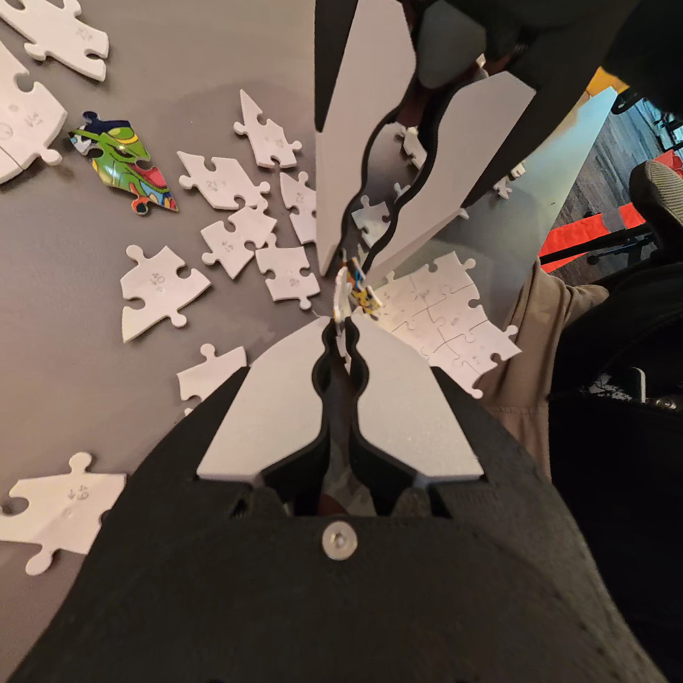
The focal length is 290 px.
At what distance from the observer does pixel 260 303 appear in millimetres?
141

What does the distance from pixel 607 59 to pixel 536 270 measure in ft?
0.661

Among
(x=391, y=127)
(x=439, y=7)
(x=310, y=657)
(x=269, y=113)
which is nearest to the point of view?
(x=310, y=657)

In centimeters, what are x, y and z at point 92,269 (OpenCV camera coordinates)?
(-9.6, -2.8, 11.1)

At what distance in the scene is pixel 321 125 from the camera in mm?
110

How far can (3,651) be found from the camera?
0.084m

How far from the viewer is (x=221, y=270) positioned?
0.135m

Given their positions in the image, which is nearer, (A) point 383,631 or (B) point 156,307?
(A) point 383,631

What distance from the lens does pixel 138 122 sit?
12.9cm

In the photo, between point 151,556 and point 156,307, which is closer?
point 151,556

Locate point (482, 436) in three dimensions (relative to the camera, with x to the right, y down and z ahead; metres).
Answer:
(0.035, 0.024, 0.071)

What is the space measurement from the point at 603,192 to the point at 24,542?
3617 mm

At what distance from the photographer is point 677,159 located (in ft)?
7.975

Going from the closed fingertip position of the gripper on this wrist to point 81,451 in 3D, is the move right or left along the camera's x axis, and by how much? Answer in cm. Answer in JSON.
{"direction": "left", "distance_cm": 9.1}

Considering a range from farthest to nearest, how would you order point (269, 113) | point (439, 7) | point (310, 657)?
point (269, 113)
point (439, 7)
point (310, 657)

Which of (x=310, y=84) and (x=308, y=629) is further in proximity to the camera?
(x=310, y=84)

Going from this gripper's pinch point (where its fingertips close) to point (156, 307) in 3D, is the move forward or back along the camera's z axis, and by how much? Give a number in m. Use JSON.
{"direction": "back", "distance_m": 0.026}

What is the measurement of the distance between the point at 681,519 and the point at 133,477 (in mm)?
288

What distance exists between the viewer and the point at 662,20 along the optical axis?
6.31 inches

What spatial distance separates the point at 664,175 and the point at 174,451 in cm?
49.7

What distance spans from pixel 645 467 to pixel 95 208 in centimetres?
34.1

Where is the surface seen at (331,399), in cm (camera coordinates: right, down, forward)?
(-0.5, 3.0, 14.9)

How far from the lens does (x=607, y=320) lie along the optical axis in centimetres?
25.9

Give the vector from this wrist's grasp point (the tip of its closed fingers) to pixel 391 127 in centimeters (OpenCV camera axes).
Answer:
(3.7, -15.0, 7.1)

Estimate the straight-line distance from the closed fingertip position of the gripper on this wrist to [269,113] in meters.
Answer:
0.129

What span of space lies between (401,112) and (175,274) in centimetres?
13.0

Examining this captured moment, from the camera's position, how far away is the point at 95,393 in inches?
4.11
